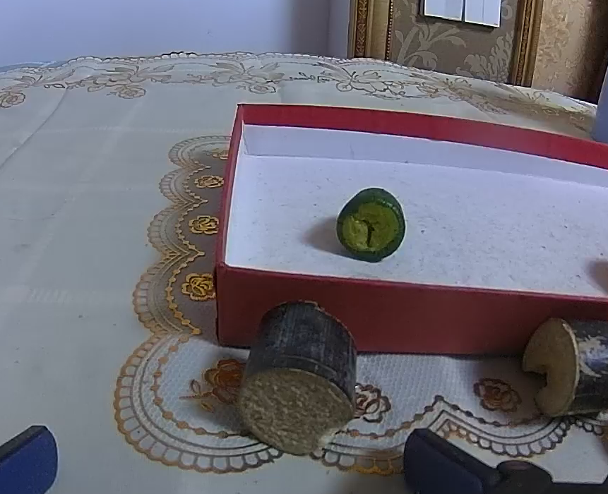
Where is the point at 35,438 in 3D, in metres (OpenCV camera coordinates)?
(-0.067, 0.047, 0.113)

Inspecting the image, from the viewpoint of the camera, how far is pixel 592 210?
0.32 meters

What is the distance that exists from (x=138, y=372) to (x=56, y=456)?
4.8 centimetres

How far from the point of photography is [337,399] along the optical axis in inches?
5.47

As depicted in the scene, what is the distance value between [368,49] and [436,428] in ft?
2.66

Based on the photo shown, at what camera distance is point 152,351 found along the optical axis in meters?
0.18

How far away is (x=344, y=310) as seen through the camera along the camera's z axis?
176 millimetres

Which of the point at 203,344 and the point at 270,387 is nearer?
the point at 270,387

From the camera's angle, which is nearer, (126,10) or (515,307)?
(515,307)

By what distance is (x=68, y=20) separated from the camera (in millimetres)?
777

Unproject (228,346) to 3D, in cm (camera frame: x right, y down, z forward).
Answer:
(-2.7, 3.6, 18.5)

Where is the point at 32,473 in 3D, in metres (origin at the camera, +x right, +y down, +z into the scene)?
(-0.066, 0.055, 0.109)

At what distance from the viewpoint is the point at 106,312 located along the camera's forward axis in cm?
19.7

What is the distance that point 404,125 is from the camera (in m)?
0.34

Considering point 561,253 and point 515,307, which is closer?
point 515,307

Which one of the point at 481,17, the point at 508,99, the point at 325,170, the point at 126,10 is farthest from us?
the point at 481,17

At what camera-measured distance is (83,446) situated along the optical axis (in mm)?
141

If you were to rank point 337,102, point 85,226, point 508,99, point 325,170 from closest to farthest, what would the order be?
point 85,226 → point 325,170 → point 337,102 → point 508,99

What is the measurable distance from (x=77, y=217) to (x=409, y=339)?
181 mm

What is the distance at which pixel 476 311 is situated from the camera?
17.7 centimetres

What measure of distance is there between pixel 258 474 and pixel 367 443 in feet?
0.12

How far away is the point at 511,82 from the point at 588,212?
2.526 ft

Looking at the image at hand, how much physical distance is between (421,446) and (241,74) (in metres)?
0.47
